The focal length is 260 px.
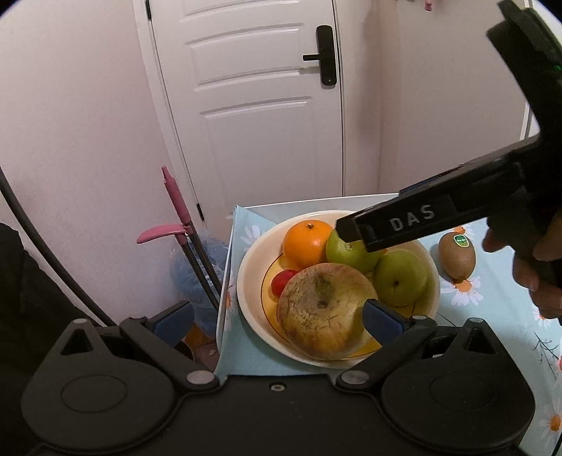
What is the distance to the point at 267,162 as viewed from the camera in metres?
1.203

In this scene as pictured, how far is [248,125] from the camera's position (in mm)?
1081

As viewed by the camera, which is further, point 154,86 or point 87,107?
point 154,86

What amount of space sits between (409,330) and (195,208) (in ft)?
4.491

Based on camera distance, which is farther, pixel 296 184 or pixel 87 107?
pixel 296 184

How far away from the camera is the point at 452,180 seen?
0.287ft

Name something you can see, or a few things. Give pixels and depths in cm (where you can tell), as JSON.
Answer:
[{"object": "kiwi", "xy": [456, 256], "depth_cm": 24.4}, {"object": "tablecloth", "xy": [491, 316], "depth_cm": 20.8}, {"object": "red fruit", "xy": [283, 281]}, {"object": "big blotchy yellow-brown fruit", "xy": [325, 310], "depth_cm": 16.1}]

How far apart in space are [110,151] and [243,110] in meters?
0.597

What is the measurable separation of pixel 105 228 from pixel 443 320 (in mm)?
822

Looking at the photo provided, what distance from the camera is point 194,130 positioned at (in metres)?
1.075

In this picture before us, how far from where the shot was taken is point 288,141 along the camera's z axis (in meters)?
1.135

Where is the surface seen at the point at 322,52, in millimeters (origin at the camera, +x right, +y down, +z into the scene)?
(181, -774, 853)

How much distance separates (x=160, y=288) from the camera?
0.973 meters

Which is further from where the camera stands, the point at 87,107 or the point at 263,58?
the point at 263,58

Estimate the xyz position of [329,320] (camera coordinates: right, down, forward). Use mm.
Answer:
(32, 49, 158)

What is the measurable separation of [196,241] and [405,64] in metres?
0.912

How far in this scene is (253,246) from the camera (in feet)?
0.940

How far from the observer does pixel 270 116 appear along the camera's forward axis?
41.50 inches
